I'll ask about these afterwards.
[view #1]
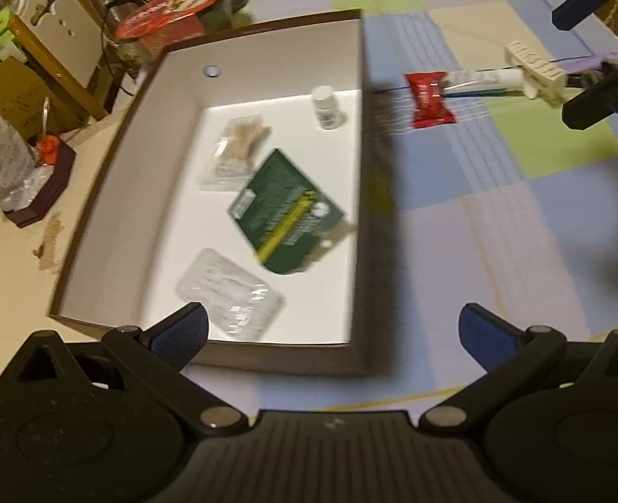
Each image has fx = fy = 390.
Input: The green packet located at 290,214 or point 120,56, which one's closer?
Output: The green packet located at 290,214.
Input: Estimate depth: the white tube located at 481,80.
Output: About 38.2 centimetres.
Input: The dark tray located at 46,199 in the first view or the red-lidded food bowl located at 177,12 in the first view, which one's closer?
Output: The red-lidded food bowl.
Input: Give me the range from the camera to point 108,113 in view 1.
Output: About 110.8 centimetres.
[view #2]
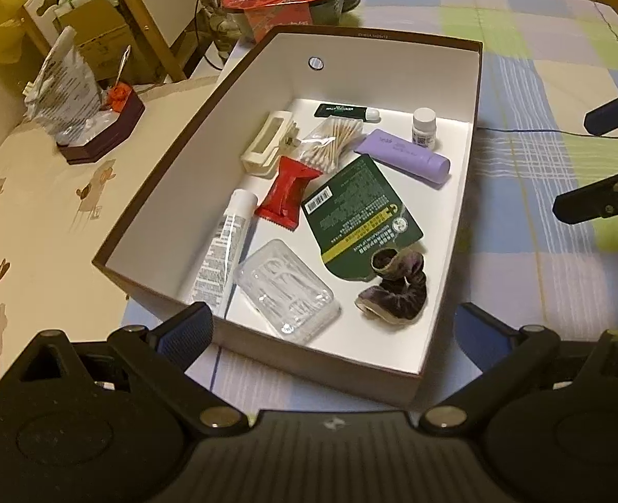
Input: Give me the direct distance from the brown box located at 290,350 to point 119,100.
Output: About 105.1 centimetres.
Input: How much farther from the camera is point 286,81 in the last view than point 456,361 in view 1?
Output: 17.6 centimetres.
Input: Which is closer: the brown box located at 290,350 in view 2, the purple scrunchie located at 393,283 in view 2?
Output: The brown box.
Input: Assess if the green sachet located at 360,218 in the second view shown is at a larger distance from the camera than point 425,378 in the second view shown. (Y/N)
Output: Y.
